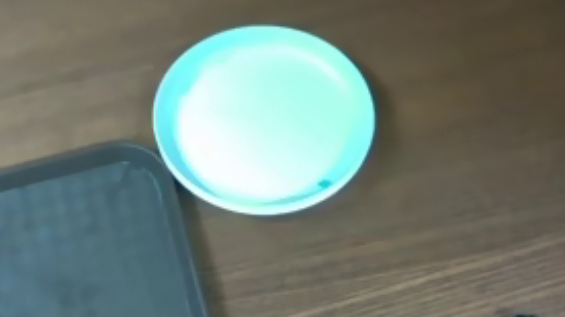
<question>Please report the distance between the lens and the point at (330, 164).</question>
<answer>Its depth is about 22.3 in.</answer>
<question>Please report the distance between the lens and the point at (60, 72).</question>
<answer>Its depth is about 24.4 in.</answer>
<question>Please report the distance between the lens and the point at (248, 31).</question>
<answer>Its depth is about 24.1 in.</answer>
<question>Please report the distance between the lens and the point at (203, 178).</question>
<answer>Its depth is about 22.0 in.</answer>
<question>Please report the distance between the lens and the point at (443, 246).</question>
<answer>Its depth is about 21.4 in.</answer>
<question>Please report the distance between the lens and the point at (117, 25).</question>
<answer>Its depth is about 25.7 in.</answer>
